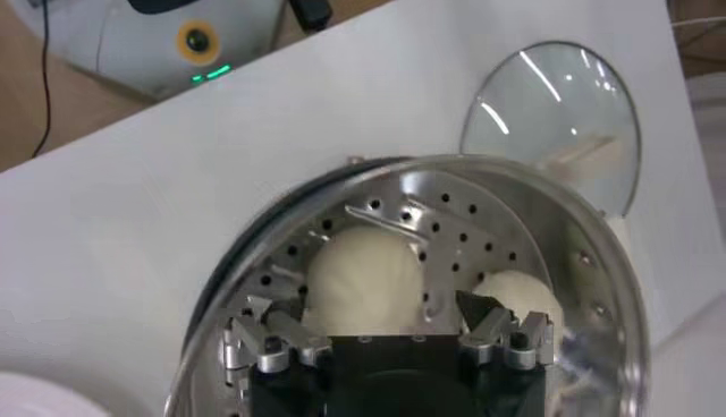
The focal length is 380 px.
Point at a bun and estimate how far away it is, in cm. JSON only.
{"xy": [365, 274], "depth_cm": 22.5}
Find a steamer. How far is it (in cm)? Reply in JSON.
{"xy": [477, 221], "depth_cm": 28.2}
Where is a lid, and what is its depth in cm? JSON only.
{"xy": [556, 119], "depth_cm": 47.9}
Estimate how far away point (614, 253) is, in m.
0.234
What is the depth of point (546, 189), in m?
0.214
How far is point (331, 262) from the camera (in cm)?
22.4
